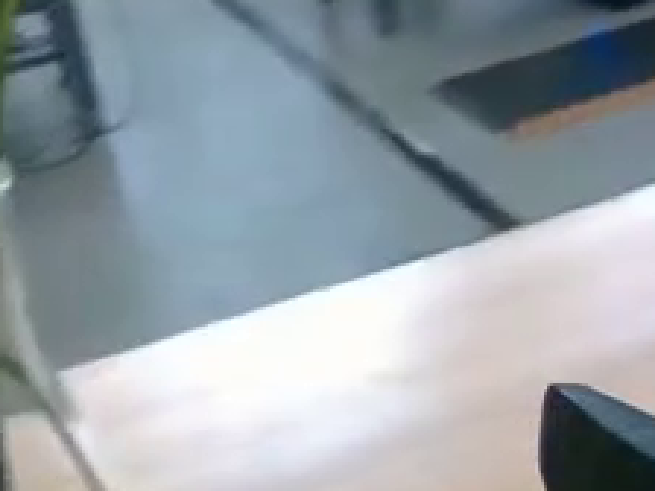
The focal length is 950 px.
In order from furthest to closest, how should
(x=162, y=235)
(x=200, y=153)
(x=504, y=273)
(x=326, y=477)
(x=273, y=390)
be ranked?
(x=200, y=153)
(x=162, y=235)
(x=504, y=273)
(x=273, y=390)
(x=326, y=477)

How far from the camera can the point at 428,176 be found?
2.580 meters

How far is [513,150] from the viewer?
2647 millimetres

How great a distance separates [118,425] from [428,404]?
4.37 inches

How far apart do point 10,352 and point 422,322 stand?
0.637ft

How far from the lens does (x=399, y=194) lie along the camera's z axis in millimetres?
2524

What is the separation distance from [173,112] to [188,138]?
23.3cm

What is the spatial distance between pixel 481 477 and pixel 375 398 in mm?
51

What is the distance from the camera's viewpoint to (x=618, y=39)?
3174 mm

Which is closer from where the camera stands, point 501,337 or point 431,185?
point 501,337

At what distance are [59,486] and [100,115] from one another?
2.977 m

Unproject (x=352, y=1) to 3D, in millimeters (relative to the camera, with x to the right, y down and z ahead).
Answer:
(86, -975, 3857)

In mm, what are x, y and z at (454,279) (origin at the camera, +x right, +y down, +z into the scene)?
(50, 14, 398)

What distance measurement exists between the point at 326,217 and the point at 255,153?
46.6 cm

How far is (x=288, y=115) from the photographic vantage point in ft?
9.923

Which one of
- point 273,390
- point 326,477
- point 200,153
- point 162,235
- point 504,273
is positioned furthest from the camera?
point 200,153

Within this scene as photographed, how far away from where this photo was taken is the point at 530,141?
268.4 cm

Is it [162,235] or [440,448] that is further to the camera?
[162,235]

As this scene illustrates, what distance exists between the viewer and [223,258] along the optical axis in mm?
2352

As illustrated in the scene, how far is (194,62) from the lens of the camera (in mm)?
3527

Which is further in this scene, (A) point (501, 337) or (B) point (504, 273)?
(B) point (504, 273)

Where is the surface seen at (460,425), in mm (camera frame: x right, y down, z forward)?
(43, 60, 325)

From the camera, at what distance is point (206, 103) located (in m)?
3.196
